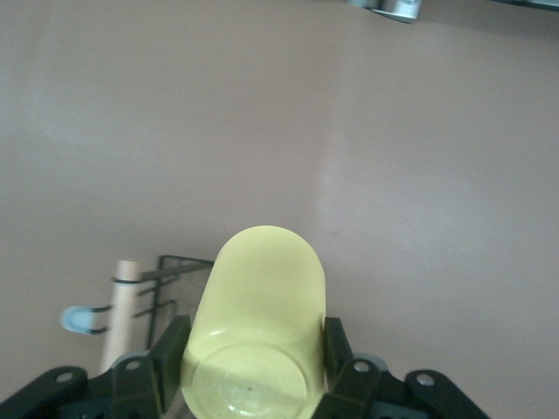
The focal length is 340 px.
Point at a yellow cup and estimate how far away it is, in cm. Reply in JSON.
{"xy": [253, 362], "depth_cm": 12.4}
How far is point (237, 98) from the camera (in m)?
0.419
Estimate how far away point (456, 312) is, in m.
0.356
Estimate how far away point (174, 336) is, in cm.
13.6
